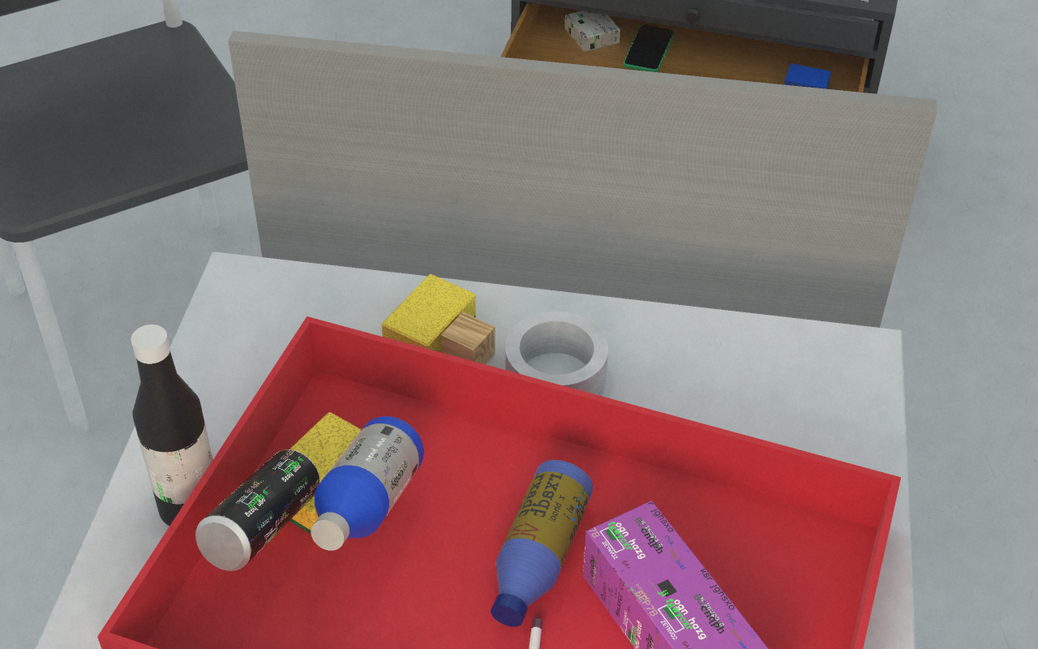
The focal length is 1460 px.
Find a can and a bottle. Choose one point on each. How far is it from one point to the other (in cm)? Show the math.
Can: pixel (257, 510), depth ≈ 124.6 cm
Bottle: pixel (539, 538), depth ≈ 130.3 cm
Gap across the image ≈ 24.4 cm
Depth gap = 130.3 − 124.6 = 5.7 cm
Total distance = √(gap across the image² + depth gap²) = √(24.4² + 5.7²) = 25.1 cm
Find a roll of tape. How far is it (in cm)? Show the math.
Pixel: (561, 340)
Edge pixels: (509, 333), (606, 360)
Span in pixels = √((606 − 509)² + (360 − 333)²) = 101 px
Real span ≈ 10.5 cm
Depth = focal length × real span / span in pixels = 1460 × 10.5 / 101 = 151.8 cm
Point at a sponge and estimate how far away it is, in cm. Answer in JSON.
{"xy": [428, 313], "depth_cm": 153.0}
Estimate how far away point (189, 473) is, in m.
1.324
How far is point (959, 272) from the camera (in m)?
2.751
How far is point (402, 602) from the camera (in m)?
1.320
